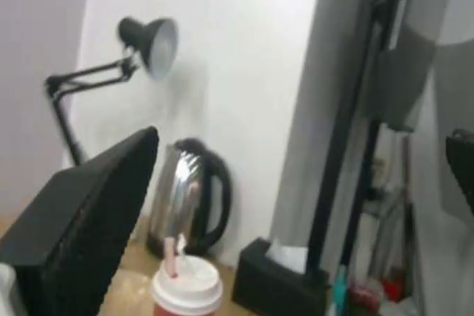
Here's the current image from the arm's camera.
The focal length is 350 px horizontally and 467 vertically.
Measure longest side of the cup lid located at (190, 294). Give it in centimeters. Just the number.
8.4
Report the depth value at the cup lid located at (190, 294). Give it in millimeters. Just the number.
407
